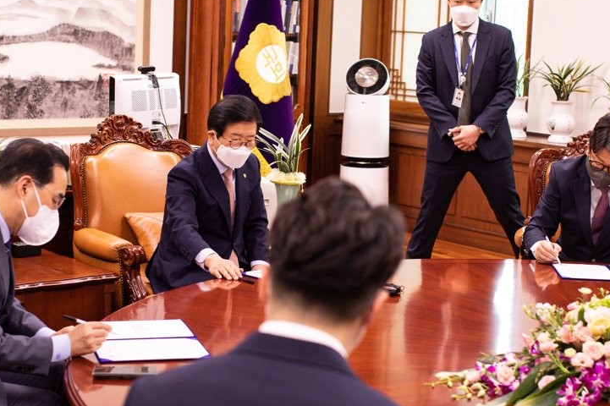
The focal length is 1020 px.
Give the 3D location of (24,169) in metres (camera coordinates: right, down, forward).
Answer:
(-0.69, -0.08, 2.50)

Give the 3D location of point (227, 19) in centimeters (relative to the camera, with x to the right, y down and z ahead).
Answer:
(-55, -130, 723)

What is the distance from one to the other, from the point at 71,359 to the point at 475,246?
5.36 meters

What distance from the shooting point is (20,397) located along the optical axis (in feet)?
8.36

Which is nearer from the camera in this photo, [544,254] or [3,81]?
[544,254]

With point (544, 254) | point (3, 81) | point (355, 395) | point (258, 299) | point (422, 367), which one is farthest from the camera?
point (3, 81)

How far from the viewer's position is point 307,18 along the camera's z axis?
25.2 feet

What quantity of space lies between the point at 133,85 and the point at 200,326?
253cm

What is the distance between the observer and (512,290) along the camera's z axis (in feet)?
10.2

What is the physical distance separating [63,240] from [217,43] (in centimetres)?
271

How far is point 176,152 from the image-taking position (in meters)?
4.67

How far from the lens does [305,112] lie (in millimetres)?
7983

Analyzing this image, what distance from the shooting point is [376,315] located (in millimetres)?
2719

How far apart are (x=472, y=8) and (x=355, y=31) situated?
9.42 ft

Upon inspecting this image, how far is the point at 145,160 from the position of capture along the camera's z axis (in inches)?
179

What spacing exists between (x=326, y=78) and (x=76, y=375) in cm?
610

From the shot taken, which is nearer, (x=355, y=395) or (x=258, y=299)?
(x=355, y=395)

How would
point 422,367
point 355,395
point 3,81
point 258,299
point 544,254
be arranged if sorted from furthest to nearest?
point 3,81
point 544,254
point 258,299
point 422,367
point 355,395

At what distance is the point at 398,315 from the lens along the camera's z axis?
2.77 m

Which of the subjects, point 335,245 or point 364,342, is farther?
point 364,342

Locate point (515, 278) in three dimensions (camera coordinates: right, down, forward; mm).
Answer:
(673, 242, 3268)

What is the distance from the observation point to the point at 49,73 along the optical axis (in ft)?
22.5

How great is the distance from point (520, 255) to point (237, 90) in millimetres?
2457
